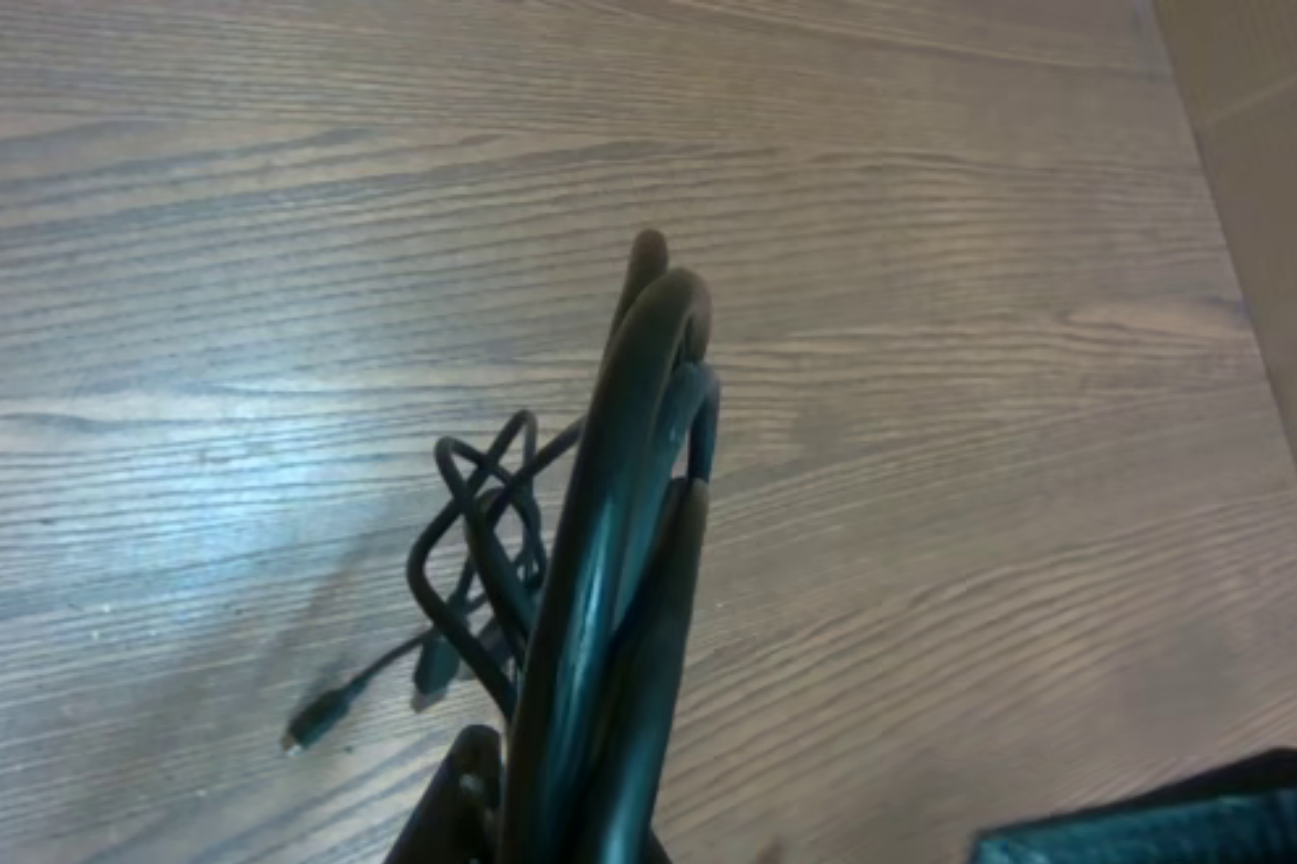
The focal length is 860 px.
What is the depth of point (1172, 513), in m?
0.635
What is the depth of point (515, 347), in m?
0.424
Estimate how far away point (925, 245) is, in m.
0.572
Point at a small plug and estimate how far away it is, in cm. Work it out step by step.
Pixel: (321, 712)
Opposite edges: (284, 749), (351, 682)
Size in pixels = √((351 - 284)² + (749 - 682)²) = 95 px
Actual size ≈ 3.7 cm
Depth = focal length · actual size / size in pixels = 860 · 3.7 / 95 = 33.5 cm
